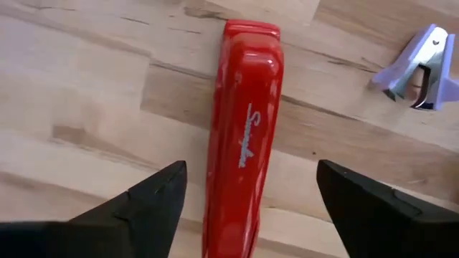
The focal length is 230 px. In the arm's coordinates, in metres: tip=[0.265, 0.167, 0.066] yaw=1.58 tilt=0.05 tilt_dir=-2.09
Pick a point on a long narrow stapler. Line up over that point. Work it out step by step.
Long narrow stapler: pixel (241, 136)
Where the gripper would land: (255, 154)
Offset right in the picture ≈ -0.008 m
Offset up in the picture ≈ 0.011 m
Picture right, in the arm's axes = (cos(yaw), sin(yaw)) = (cos(1.58), sin(1.58)) = (-0.009, 1.000)
Picture up, in the arm's axes = (-sin(yaw), cos(yaw)) = (-1.000, -0.009)
Move = offset right * picture right + offset up * picture up = -0.008 * (-0.009, 1.000) + 0.011 * (-1.000, -0.009) = (-0.011, -0.008) m
New position = tip + move = (0.265, 0.167) + (-0.011, -0.008) = (0.254, 0.159) m
Length of the move = sqrt((-0.011)^2 + (-0.008)^2) = 0.014 m
Already lined up (within 0.02 m)? 0.014 < 0.02, so yes
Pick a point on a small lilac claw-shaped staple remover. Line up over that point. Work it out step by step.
Small lilac claw-shaped staple remover: pixel (414, 64)
Where the gripper would land: (255, 154)
Offset right in the picture ≈ 0.108 m
Offset up in the picture ≈ 0.045 m
Picture right, in the arm's axes = (cos(yaw), sin(yaw)) = (cos(1.58), sin(1.58)) = (-0.009, 1.000)
Picture up, in the arm's axes = (-sin(yaw), cos(yaw)) = (-1.000, -0.009)
Move = offset right * picture right + offset up * picture up = 0.108 * (-0.009, 1.000) + 0.045 * (-1.000, -0.009) = (-0.046, 0.108) m
New position = tip + move = (0.265, 0.167) + (-0.046, 0.108) = (0.219, 0.275) m
Length of the move = sqrt((-0.046)^2 + 0.108^2) = 0.117 m
Already lined up (within 0.02 m)? 0.117 >= 0.02, so no
